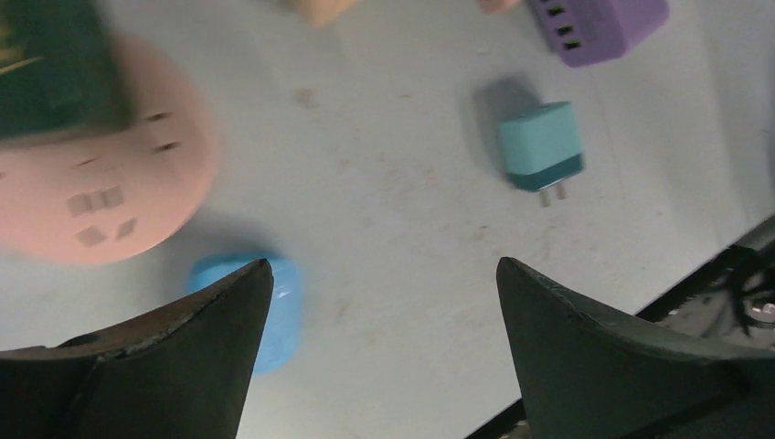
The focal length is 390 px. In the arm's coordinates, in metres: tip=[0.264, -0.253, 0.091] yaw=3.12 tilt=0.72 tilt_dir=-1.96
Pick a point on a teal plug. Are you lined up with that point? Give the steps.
Teal plug: at (542, 146)
Spot straight below the gripper: (341, 219)
Offset right in the picture ≈ 0.112 m
Offset up in the picture ≈ 0.041 m
Picture right, in the arm's axes = (cos(yaw), sin(yaw)) = (cos(3.12), sin(3.12)) = (-1.000, 0.022)
Picture up, in the arm's axes = (-sin(yaw), cos(yaw)) = (-0.022, -1.000)
Move = offset right · picture right + offset up · picture up = 0.112 · (-1.000, 0.022) + 0.041 · (-0.022, -1.000) = (-0.113, -0.039) m
New position = tip + move = (0.264, -0.253) + (-0.113, -0.039) = (0.151, -0.292) m
Length of the move = √((-0.113)² + (-0.039)²) = 0.120 m
Lined up (within 0.02 m)? 0.120 ≥ 0.02, so no
